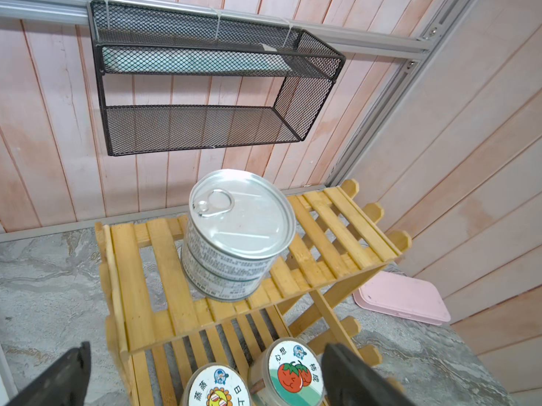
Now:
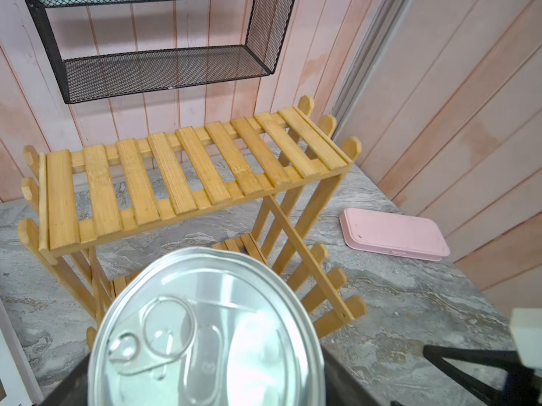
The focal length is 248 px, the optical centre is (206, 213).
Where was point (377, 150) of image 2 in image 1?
hidden
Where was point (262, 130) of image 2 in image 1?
[312, 209]
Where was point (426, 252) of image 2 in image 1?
[429, 316]
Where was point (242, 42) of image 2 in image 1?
[270, 104]
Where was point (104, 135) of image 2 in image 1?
[124, 174]
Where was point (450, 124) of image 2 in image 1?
[449, 196]
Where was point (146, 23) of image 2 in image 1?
[185, 79]
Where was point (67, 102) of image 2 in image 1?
[110, 154]
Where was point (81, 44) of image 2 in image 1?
[119, 91]
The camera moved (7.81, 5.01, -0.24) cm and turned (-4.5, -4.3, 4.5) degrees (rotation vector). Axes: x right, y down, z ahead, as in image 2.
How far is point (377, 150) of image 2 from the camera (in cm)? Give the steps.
Same point in image 1: hidden, so can't triangulate
Depth: about 66.6 cm
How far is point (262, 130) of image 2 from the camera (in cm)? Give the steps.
Same point in image 1: (312, 209)
Lens distortion: small, but non-square pixels can throw off triangulation
Depth: about 27.8 cm
